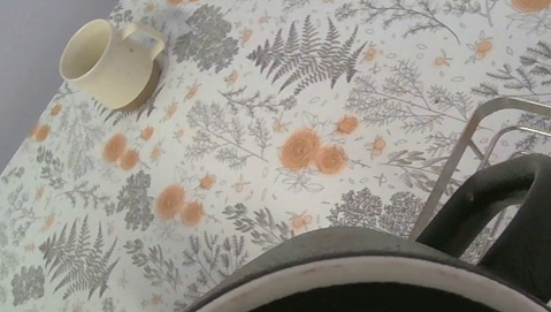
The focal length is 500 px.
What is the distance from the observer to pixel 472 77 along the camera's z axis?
434 mm

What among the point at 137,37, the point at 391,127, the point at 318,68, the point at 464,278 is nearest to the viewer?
the point at 464,278

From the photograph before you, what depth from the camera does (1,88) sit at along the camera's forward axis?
836 mm

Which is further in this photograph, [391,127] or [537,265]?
[391,127]

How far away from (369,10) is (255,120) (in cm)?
17.1

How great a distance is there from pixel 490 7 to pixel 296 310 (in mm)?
466

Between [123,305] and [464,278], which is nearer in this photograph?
[464,278]

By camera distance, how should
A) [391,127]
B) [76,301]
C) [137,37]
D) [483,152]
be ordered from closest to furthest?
[483,152]
[391,127]
[76,301]
[137,37]

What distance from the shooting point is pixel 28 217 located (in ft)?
2.404

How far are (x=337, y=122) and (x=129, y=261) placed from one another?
28.7cm

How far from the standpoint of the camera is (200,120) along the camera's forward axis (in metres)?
0.616

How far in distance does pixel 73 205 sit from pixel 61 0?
34.3 centimetres

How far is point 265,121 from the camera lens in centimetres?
55.7

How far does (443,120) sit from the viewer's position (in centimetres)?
43.3

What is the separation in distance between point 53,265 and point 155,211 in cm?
17.1

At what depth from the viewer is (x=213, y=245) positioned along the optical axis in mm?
524

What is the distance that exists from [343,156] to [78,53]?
398 mm

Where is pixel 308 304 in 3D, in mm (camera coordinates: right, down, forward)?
(5, 20, 66)

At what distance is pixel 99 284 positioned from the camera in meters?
0.597

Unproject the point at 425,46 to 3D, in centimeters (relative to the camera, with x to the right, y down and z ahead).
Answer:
(14.7, -10.7, 47.8)

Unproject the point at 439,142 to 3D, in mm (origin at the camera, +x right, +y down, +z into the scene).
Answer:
(146, -13, 426)

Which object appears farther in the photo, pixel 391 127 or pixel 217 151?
pixel 217 151

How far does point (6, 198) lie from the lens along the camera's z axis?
0.784 m
